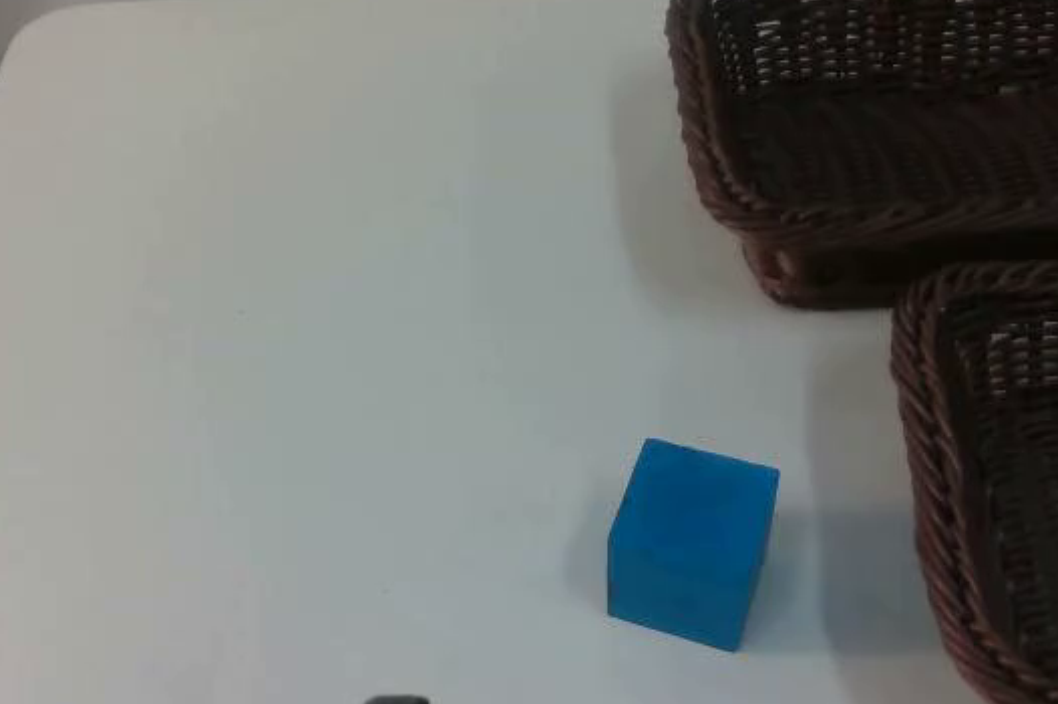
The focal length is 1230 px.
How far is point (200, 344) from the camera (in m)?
0.558
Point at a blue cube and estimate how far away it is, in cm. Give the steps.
Position in the image: (694, 542)
Endpoints: (661, 633), (713, 453)
Apparent span = sqrt((713 - 661)^2 + (633 - 453)^2) = 187 px
True span ≈ 6.7 cm
Distance from the camera = focal length * true span / apparent span = 1230 * 6.7 / 187 = 44.1 cm
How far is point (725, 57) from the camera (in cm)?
60.0
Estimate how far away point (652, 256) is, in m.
0.574
